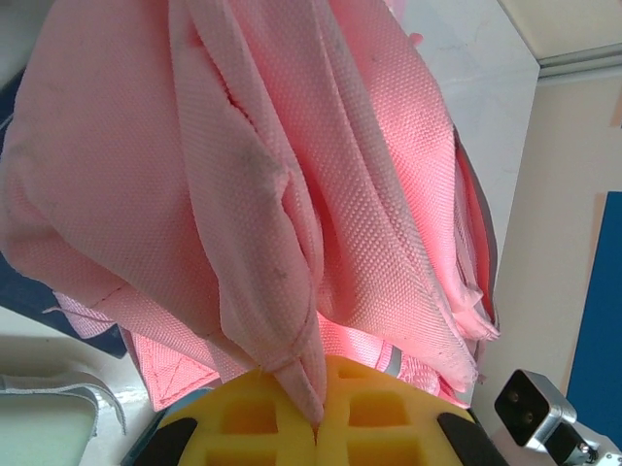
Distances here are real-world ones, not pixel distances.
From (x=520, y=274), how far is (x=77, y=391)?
717 millimetres

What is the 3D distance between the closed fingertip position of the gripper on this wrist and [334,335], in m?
0.010

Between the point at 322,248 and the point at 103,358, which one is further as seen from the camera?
the point at 103,358

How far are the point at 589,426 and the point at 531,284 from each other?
0.235 m

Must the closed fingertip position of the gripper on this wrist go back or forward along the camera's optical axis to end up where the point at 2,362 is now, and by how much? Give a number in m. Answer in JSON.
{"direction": "forward", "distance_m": 0.127}

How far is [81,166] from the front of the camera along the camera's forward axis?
0.084 meters

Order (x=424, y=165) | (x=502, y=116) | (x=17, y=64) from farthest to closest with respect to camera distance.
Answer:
(x=502, y=116) → (x=17, y=64) → (x=424, y=165)

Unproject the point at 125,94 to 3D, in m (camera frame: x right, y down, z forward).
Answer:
(-0.041, -0.030, 0.083)

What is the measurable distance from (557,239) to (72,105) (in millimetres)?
772

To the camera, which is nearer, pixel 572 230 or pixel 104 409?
pixel 104 409

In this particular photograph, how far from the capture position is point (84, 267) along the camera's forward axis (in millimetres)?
93

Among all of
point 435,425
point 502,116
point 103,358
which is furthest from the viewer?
point 502,116

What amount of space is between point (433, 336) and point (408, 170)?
1.71 inches

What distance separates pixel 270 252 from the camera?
0.065 meters

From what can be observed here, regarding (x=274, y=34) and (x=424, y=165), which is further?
(x=424, y=165)

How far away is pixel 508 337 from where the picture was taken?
70.3cm

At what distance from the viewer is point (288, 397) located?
70 millimetres

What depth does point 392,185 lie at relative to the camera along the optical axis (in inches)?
3.07

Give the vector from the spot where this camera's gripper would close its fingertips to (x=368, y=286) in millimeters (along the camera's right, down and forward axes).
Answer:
(11, -23, -12)

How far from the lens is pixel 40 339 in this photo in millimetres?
231

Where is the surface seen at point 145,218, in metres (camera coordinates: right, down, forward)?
(-0.035, -0.003, 0.081)

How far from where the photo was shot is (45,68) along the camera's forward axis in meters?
0.092

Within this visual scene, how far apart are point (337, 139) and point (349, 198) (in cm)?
1.1

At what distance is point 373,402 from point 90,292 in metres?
0.073

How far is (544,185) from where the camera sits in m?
0.707

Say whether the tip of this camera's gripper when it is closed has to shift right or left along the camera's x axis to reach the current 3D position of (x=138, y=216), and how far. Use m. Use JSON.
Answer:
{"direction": "left", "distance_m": 0.038}

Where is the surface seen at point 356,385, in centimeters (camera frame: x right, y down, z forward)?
(0.9, 2.9, 7.3)
